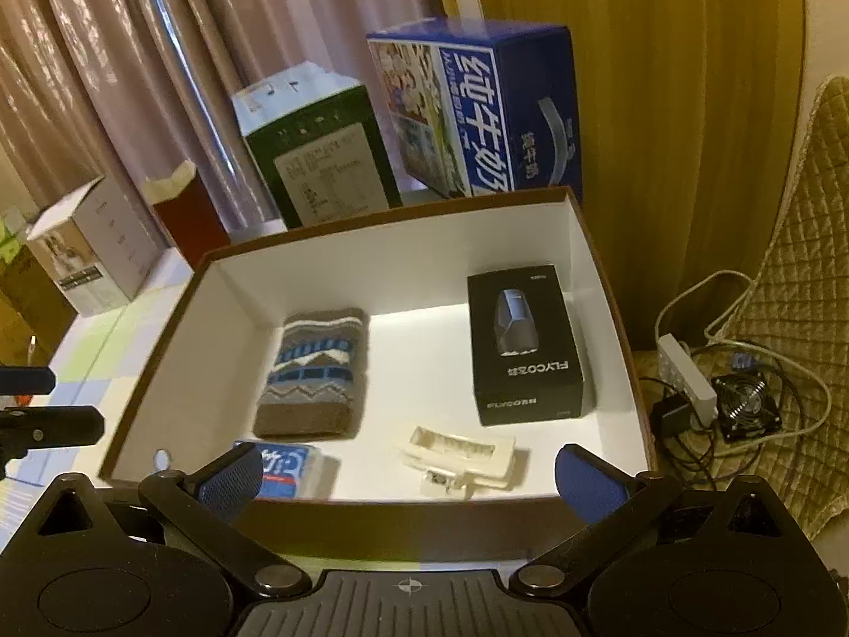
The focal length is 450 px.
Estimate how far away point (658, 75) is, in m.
0.448
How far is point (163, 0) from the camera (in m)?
0.910
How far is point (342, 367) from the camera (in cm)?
38.1
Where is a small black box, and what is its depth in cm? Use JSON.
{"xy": [528, 375], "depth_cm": 31.0}
